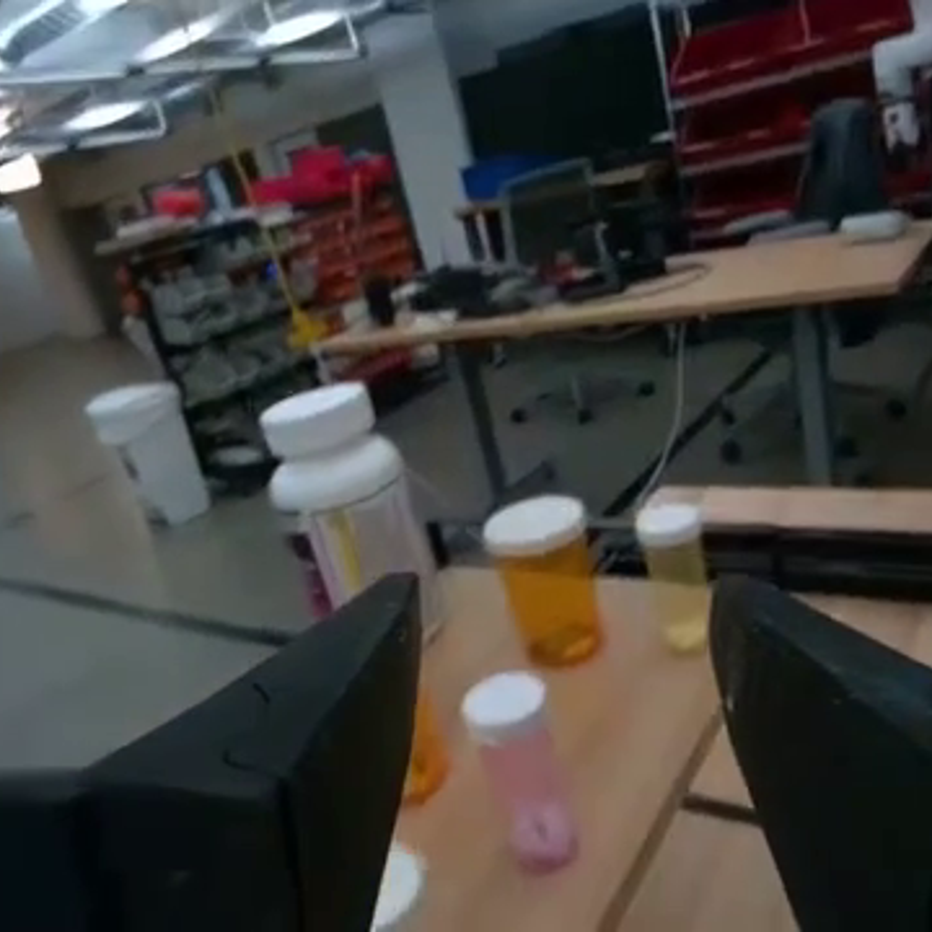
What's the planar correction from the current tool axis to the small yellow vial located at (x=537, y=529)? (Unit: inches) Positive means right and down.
[0.1, 3.7]
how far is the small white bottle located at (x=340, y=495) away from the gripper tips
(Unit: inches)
11.5
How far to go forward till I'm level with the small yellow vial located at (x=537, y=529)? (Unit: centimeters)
24.1
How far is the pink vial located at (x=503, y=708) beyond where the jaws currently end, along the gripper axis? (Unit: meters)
0.122
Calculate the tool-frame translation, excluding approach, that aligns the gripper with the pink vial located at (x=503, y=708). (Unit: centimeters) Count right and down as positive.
[-1.1, 10.1]
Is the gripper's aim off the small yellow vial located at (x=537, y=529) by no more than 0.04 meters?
No
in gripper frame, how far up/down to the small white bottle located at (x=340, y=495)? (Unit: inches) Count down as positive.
3.4
